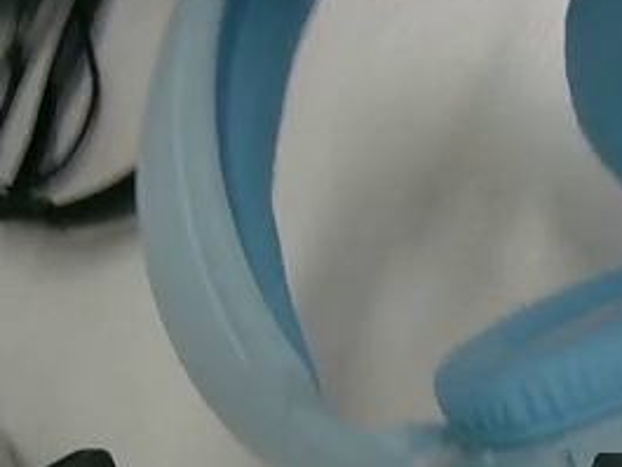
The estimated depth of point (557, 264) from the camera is 0.41 m.
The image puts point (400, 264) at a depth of 0.43 m.
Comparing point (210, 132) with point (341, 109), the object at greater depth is point (341, 109).
